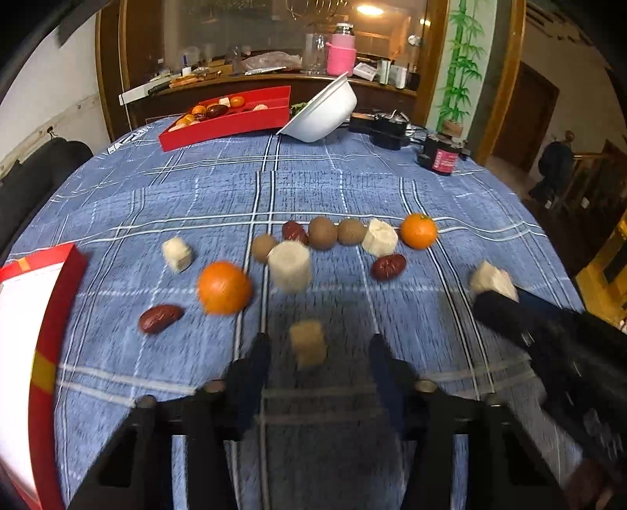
**For this image, determine the depth of the tan chunk. Report lengths in m. Return JSON.**
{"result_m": 0.120}

**I'm curious how wide the tan chunk is. Report lengths in m. Return JSON.**
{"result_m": 0.018}

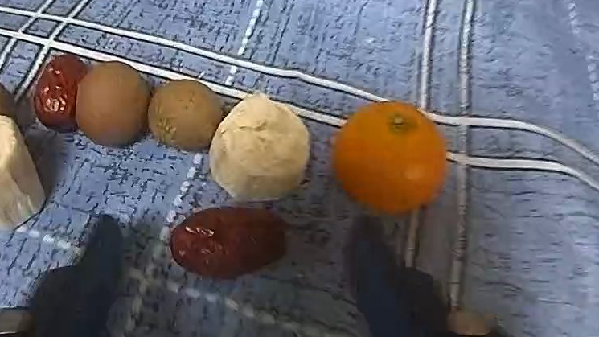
**For this image, determine the depth of the dark red date. Report lengths in m. Return JSON.**
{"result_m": 0.123}

**I'm curious how wide the dark red date is. Report lengths in m. Return JSON.**
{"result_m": 0.020}

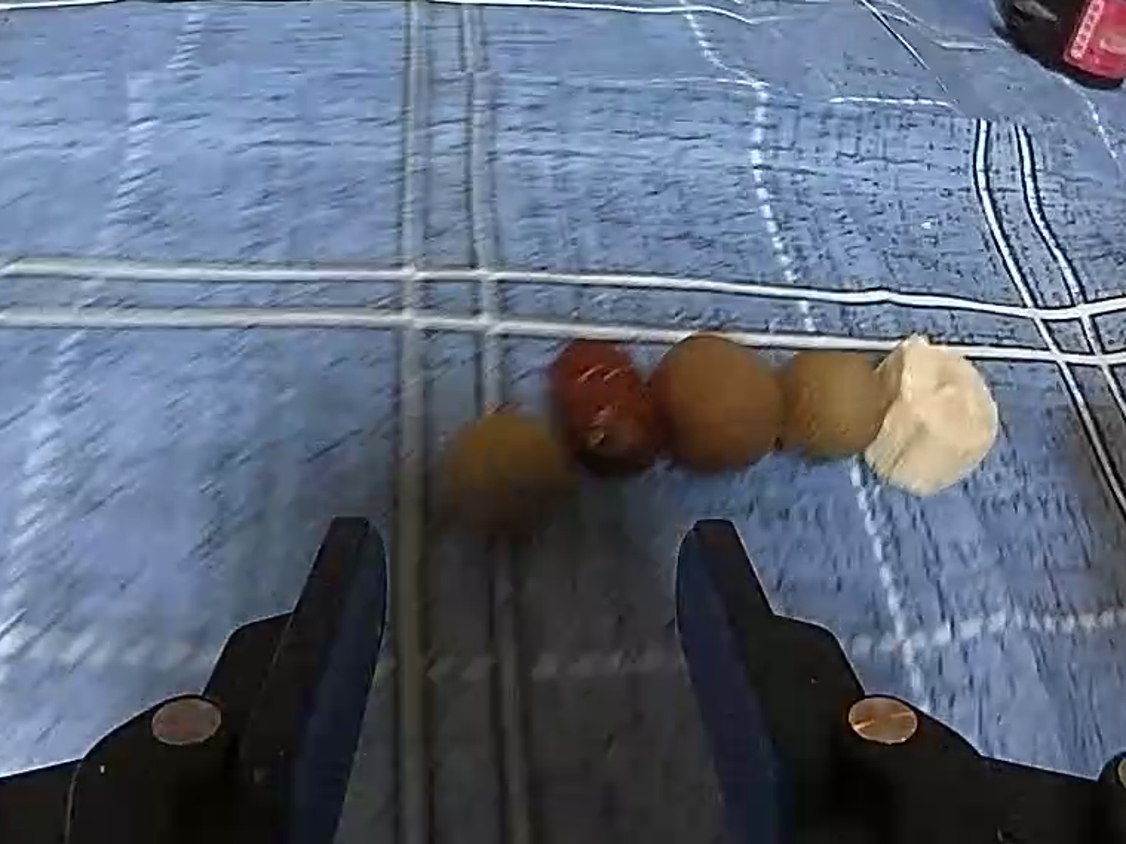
**For this image, determine the depth of the red date. Report lengths in m. Return JSON.**
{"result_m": 0.162}

**I'm curious how wide the brown longan is. Report lengths in m. Return JSON.**
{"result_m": 0.022}

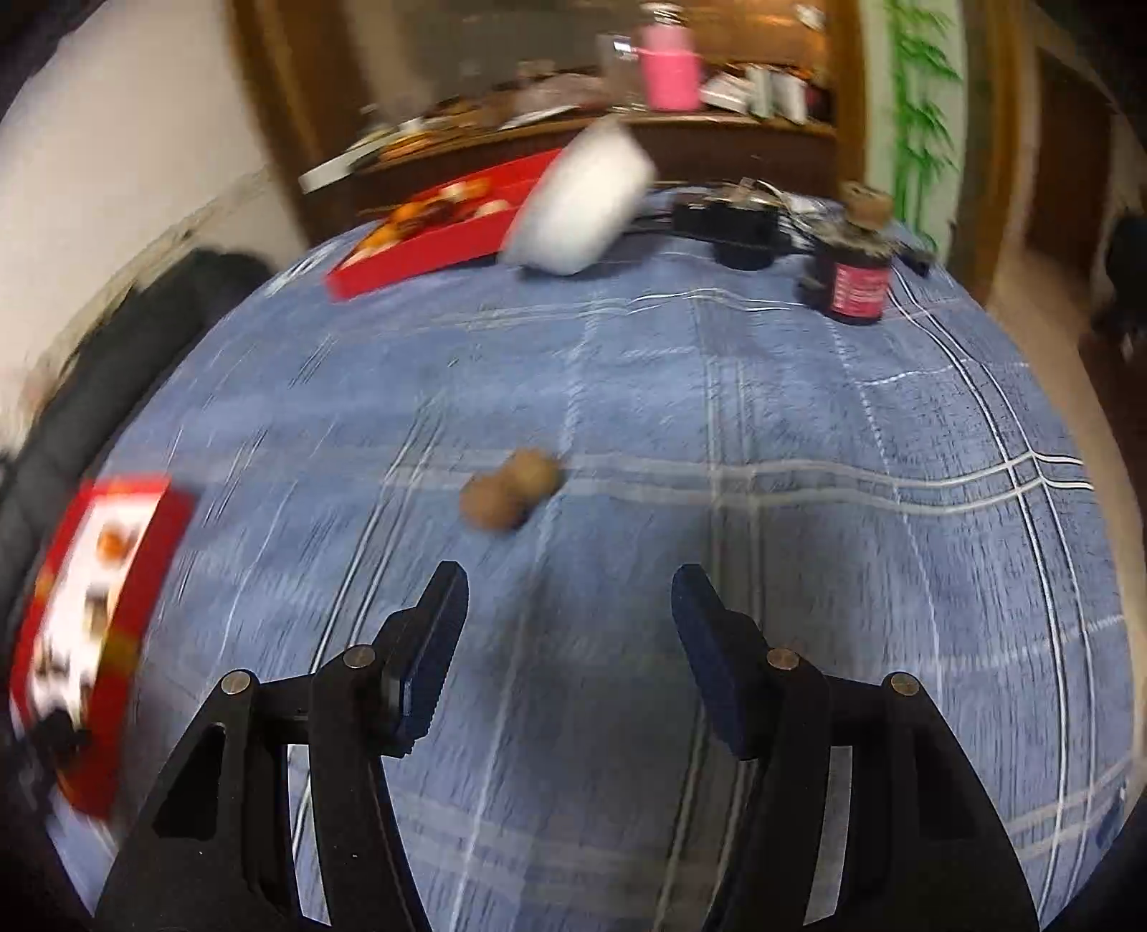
**For this image, determine the depth of the blue plaid tablecloth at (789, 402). Report lengths in m. Return JSON.**
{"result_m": 0.190}

**I'm curious how wide the small round brown fruit is. Report lengths in m. Return JSON.**
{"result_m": 0.026}

